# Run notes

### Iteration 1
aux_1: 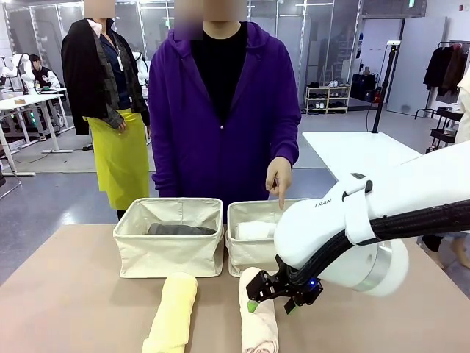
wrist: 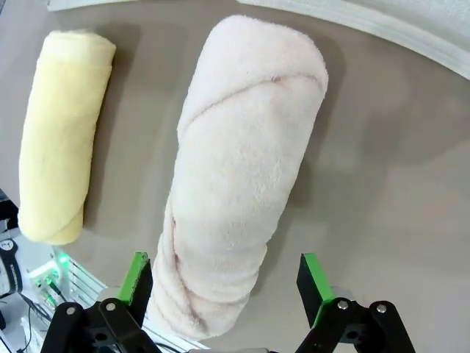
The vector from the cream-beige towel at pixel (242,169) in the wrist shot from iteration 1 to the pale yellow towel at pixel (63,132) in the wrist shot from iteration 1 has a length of 17.5 cm.
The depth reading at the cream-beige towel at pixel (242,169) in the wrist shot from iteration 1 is 13.2 cm.

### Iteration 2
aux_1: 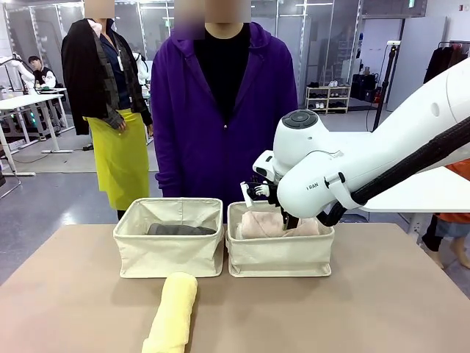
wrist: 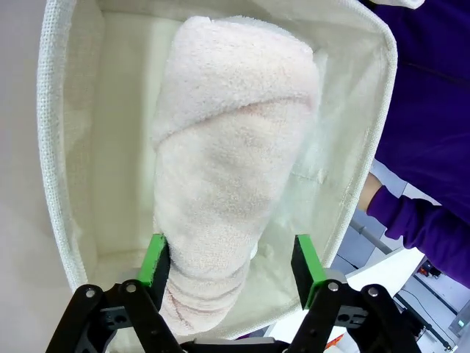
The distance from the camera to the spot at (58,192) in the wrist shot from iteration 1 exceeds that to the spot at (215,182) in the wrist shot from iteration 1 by 7.9 cm.
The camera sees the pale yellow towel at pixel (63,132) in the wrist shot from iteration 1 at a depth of 20.0 cm.
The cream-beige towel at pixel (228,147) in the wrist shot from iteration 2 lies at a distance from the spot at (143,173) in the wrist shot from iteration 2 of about 15.3 cm.
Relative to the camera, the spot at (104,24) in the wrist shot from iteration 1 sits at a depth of 22.7 cm.
